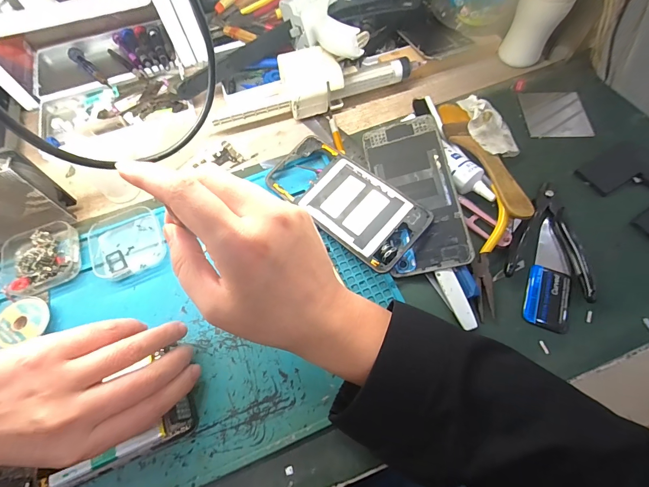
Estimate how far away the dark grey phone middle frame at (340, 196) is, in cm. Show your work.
Edge pixels: (288, 153), (410, 247)
True size ~ 15.1 cm
Size in the image = sqrt((410 - 288)**2 + (247 - 153)**2) = 154 px
Focal length ~ 330 px
Distance from the camera = focal length * true size / size in the image = 330 * 15.1 / 154 = 32.4 cm
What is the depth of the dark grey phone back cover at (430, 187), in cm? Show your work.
Edge pixels: (399, 121), (435, 270)
True size ~ 14.8 cm
Size in the image = sqrt((435 - 399)**2 + (270 - 121)**2) = 153 px
Distance from the camera = focal length * true size / size in the image = 330 * 14.8 / 153 = 31.9 cm
